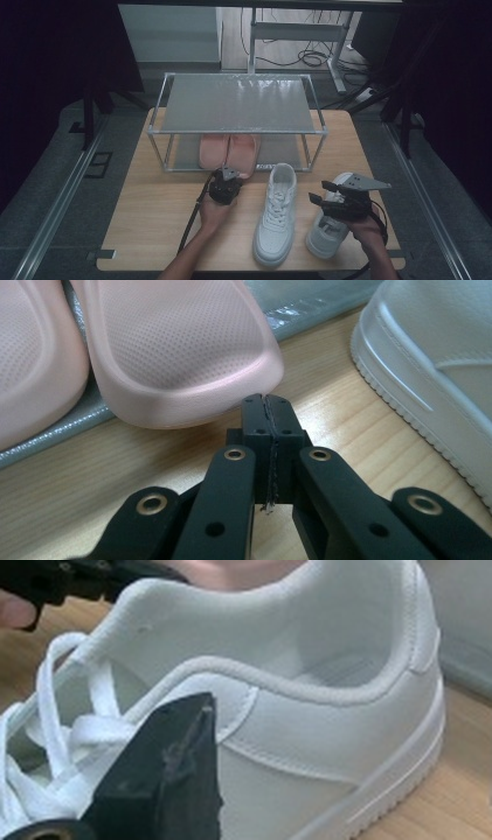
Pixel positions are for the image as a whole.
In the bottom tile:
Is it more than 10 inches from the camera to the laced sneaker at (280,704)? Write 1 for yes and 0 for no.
0
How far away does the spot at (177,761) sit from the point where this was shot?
8.1 centimeters
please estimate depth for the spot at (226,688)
16.3 centimeters
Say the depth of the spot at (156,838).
7.3 centimeters
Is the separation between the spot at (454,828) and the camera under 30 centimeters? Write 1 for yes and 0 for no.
1
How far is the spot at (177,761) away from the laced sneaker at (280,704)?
9.1 centimeters
